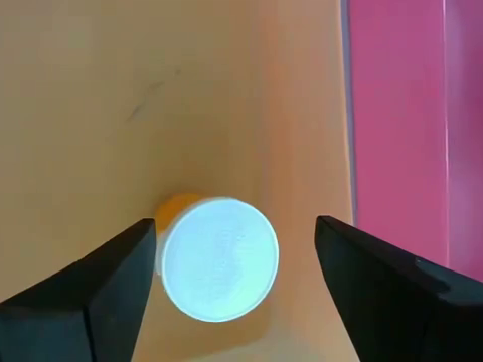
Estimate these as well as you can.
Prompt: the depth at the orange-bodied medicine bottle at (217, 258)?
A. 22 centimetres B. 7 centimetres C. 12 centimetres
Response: C. 12 centimetres

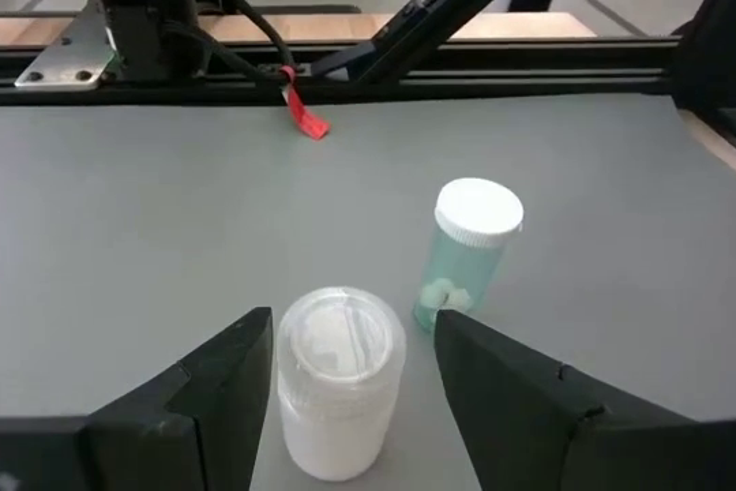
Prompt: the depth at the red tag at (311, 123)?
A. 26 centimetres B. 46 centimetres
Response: A. 26 centimetres

